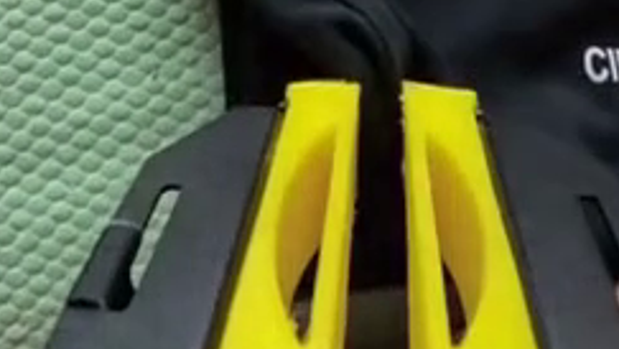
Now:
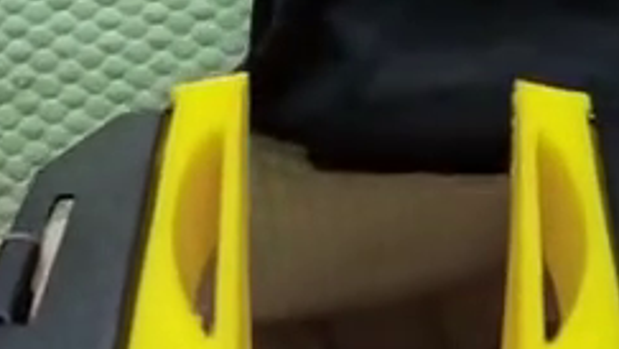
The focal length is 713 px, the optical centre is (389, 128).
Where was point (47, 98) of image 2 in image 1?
[10, 267]
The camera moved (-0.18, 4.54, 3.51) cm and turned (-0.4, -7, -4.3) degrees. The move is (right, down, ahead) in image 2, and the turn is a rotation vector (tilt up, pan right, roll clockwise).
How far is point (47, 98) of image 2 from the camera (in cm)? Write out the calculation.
Same point in image 1: (10, 267)
Lens distortion: too large to triangulate
Estimated depth ≈ 19.6 cm
